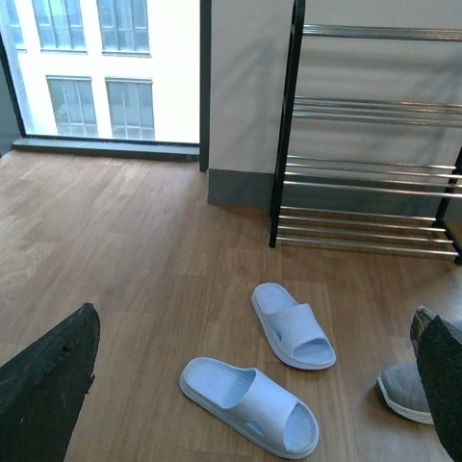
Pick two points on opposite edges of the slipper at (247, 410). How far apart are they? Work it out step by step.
Real span ≈ 9.2 cm
Endpoints: (234, 429), (270, 379)
Span in pixels = √((270 - 234)² + (429 - 379)²) = 62 px
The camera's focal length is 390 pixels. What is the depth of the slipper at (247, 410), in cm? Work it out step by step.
Distance from the camera = focal length × real span / span in pixels = 390 × 9.2 / 62 = 57.9 cm
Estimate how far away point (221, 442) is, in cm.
58.3
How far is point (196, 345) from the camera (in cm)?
72.9
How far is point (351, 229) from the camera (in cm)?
104.1
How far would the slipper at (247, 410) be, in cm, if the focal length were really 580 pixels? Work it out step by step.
Distance from the camera = focal length × real span / span in pixels = 580 × 9.2 / 62 = 86.1 cm
